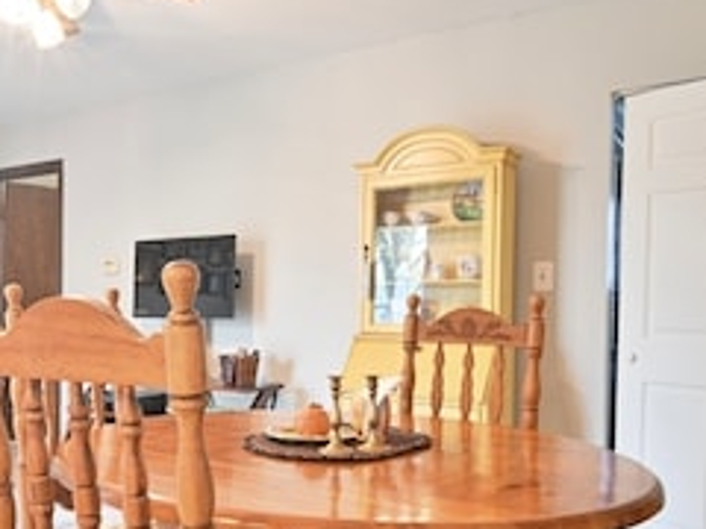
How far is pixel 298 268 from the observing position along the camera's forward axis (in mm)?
4234

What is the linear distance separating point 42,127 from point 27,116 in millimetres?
125

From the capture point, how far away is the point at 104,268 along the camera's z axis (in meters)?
4.91

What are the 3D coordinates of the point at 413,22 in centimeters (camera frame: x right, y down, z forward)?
(23, -111, 380)

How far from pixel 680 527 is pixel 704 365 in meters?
0.65

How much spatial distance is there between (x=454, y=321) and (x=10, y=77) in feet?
10.8

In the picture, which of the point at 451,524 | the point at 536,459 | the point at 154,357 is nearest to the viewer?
the point at 154,357

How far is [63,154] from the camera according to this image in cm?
510

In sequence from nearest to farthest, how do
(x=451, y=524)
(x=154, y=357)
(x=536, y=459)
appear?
(x=154, y=357) → (x=451, y=524) → (x=536, y=459)

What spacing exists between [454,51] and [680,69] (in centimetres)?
96

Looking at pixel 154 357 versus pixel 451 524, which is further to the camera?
pixel 451 524

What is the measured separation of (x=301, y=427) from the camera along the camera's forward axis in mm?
1752

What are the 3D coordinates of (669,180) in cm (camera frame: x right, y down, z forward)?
(121, -32, 345)

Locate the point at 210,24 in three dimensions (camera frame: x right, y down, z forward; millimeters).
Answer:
(-694, -1111, 3657)

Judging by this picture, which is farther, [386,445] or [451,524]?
[386,445]

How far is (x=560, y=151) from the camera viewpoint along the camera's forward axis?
368cm

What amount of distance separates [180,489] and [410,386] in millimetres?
1327

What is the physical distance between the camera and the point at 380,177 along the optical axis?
3.85 m

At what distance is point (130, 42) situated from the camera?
3.86 meters

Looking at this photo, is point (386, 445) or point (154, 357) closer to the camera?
point (154, 357)

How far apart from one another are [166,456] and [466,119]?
2.77 metres

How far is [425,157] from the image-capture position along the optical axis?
3.76 meters

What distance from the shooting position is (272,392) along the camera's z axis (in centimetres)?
412
